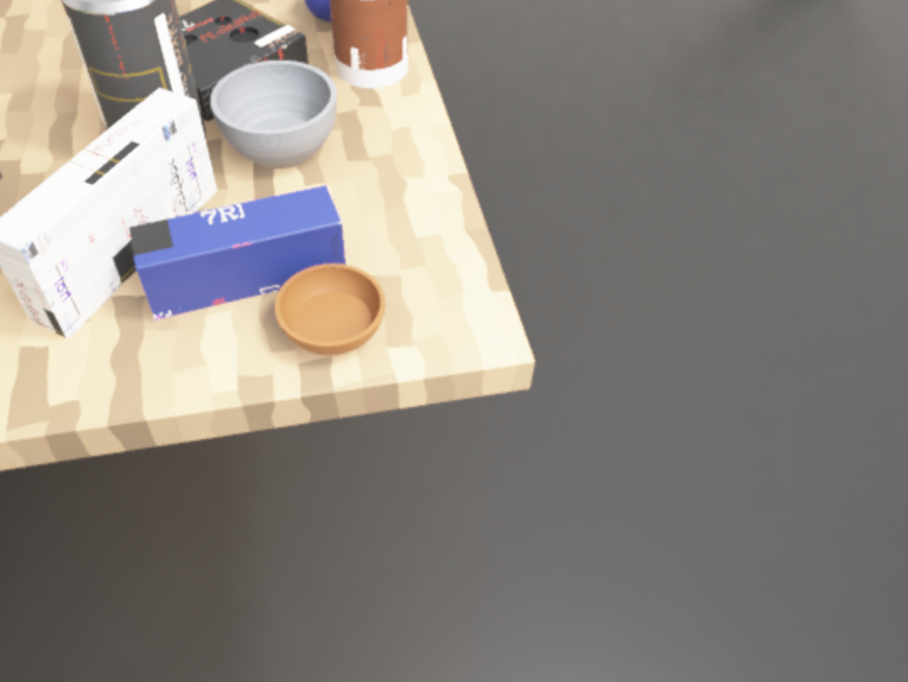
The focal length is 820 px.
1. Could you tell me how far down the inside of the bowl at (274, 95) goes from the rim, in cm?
4
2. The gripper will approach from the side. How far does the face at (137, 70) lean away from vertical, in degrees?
0
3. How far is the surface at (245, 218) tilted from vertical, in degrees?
90
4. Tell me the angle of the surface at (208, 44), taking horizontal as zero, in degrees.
0
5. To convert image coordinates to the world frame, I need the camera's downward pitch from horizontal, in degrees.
51
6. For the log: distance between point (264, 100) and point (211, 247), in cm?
18
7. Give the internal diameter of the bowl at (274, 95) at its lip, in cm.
8
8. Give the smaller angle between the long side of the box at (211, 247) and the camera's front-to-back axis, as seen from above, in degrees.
67
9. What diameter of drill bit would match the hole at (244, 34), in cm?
2
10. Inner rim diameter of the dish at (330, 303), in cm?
6
